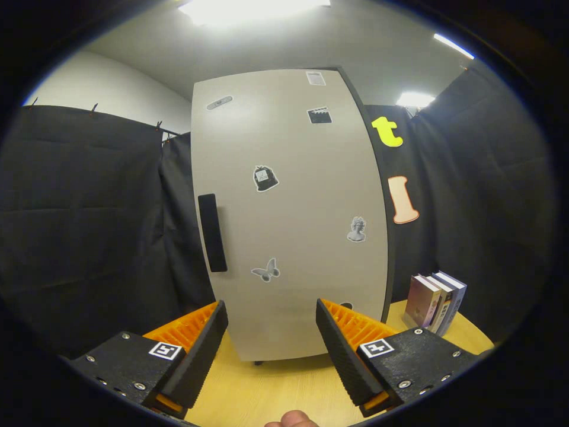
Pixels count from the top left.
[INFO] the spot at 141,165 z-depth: 91.6cm
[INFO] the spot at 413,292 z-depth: 49.1cm
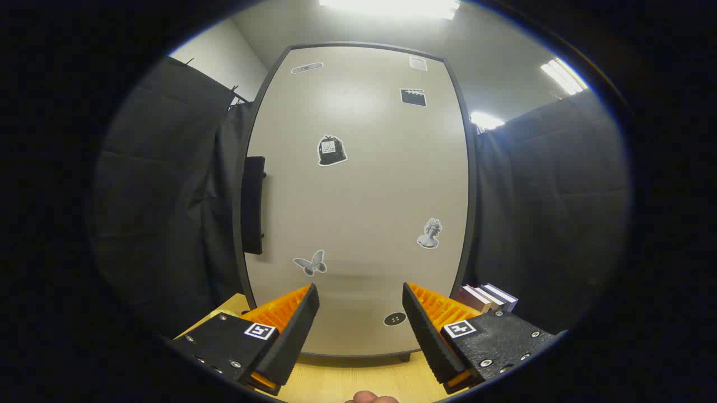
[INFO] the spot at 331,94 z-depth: 31.1cm
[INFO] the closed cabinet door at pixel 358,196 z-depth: 32.2cm
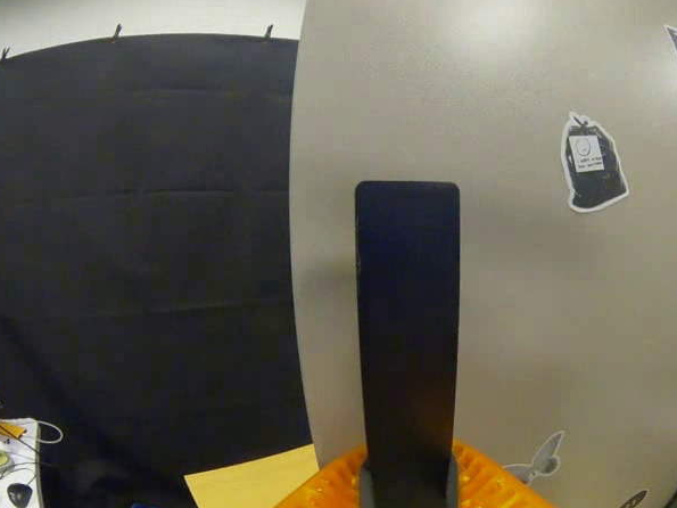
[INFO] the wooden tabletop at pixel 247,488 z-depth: 50.6cm
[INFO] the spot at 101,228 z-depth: 88.6cm
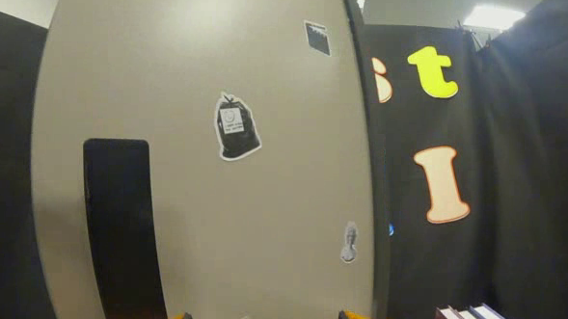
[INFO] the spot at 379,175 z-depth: 37.9cm
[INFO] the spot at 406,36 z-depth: 116.6cm
